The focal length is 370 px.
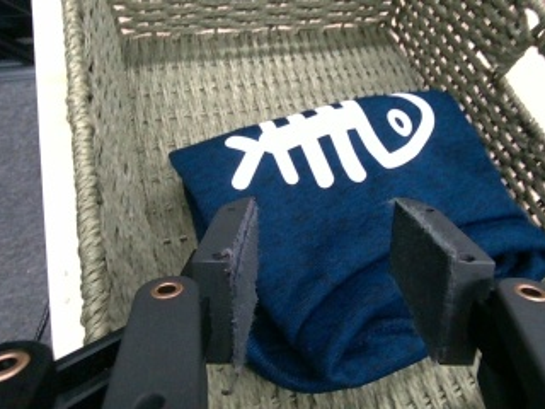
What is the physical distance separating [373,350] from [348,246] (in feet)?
0.174

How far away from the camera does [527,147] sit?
238 mm

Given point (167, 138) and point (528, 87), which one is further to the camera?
point (528, 87)

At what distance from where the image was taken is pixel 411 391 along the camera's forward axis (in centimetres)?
21.3

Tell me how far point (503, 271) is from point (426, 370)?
0.075m

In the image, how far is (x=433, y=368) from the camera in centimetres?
22.0

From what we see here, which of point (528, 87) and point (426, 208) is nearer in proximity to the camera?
point (426, 208)

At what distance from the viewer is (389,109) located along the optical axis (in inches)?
9.71

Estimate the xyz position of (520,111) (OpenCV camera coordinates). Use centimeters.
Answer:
(16.7, -6.2, 23.8)

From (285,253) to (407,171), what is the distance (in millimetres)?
95

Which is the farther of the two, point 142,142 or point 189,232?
point 142,142

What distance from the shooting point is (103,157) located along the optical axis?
0.149 m

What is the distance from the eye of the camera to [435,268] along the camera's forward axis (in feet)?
0.260

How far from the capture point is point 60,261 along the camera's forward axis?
0.235 metres

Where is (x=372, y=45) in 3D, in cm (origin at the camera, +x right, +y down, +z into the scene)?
(9.8, -15.5, 35.4)

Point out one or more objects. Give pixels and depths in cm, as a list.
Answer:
- folded shirt (358, 256): 19.2 cm

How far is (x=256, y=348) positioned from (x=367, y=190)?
0.106 meters

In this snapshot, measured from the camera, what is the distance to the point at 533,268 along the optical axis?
205 mm
